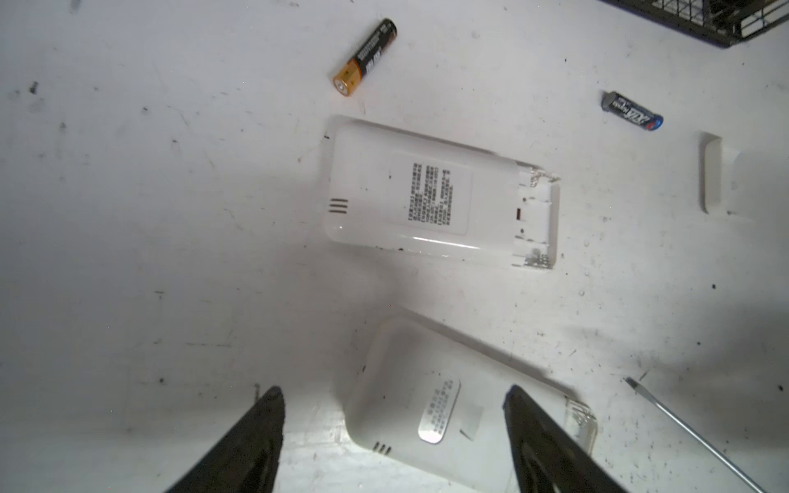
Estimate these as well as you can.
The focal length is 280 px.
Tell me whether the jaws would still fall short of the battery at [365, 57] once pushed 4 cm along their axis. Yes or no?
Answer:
yes
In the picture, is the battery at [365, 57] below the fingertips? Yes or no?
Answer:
No.
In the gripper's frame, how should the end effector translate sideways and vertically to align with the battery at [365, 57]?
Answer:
To line the gripper up with the battery at [365, 57] in its own frame, it should move 11 mm left and 102 mm up.
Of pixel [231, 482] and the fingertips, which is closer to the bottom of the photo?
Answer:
Pixel [231, 482] is closer to the bottom edge than the fingertips.
